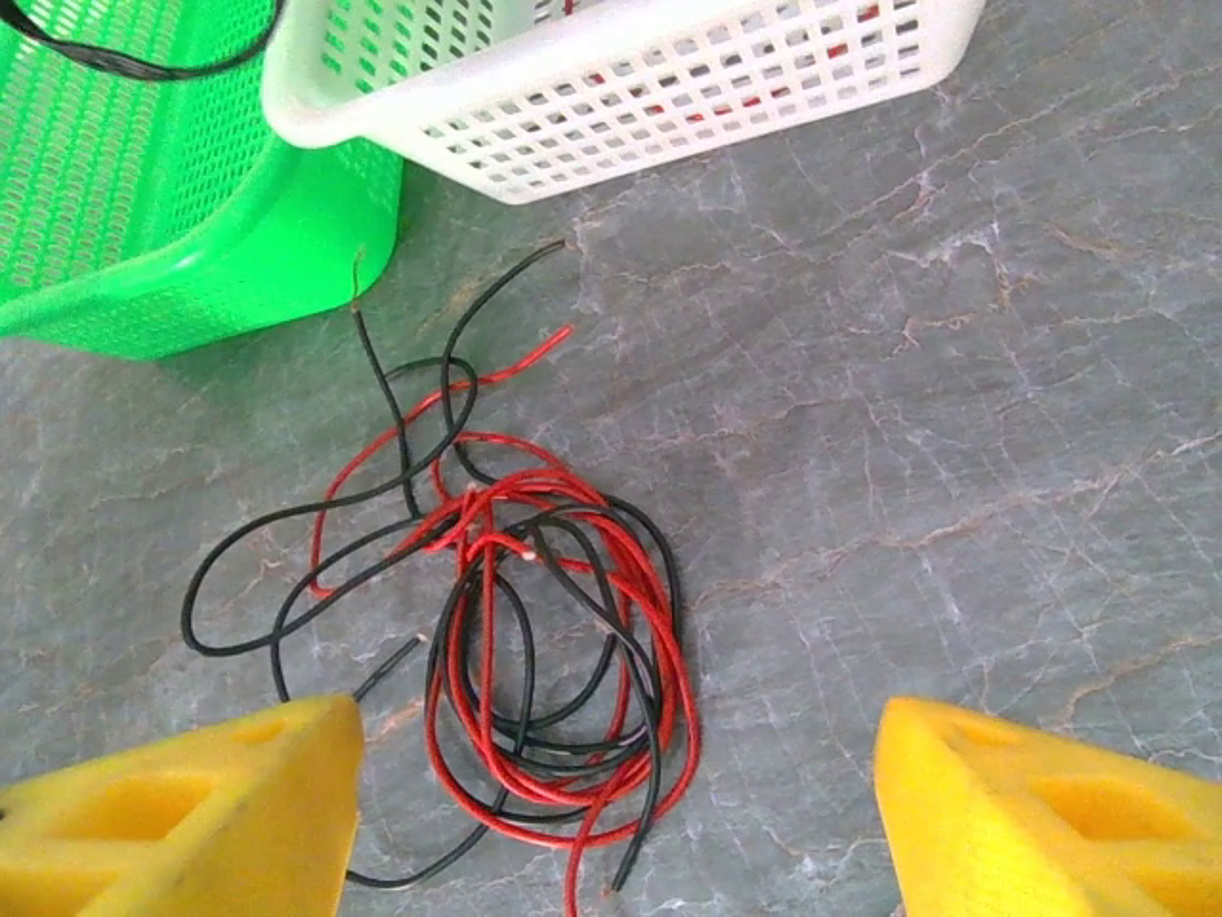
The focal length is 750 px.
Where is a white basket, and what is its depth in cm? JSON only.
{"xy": [631, 77], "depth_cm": 23.4}
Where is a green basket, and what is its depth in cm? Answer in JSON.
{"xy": [151, 191], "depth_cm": 45.7}
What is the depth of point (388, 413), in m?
0.335
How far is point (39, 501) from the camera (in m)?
0.428
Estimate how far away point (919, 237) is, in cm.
25.7
